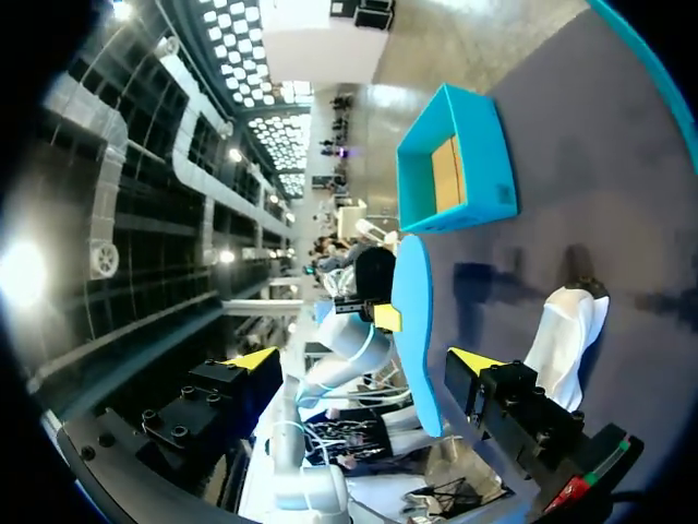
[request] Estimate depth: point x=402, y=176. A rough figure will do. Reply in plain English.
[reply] It's about 0.7m away.
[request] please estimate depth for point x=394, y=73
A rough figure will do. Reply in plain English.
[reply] About 3.0m from the camera.
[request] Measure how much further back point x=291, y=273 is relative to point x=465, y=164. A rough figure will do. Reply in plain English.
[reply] 7.5m, approximately.
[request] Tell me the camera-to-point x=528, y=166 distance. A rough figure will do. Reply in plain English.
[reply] Close to 0.3m.
